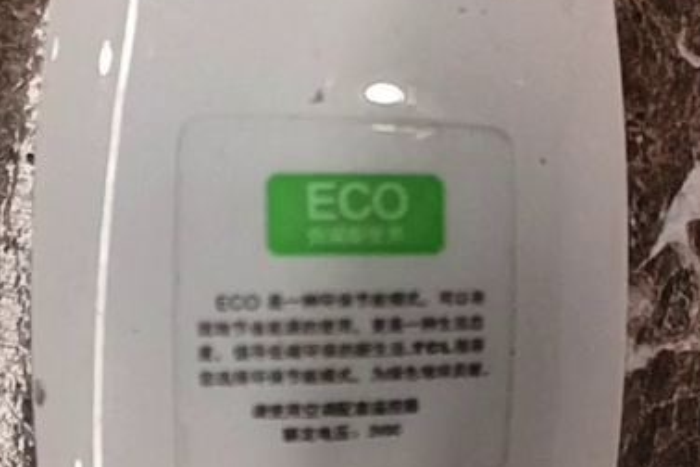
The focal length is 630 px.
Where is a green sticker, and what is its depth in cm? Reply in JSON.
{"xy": [325, 214], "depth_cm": 5.5}
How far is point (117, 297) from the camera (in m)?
0.05
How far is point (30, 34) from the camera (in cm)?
8.4
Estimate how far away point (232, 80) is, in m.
0.05
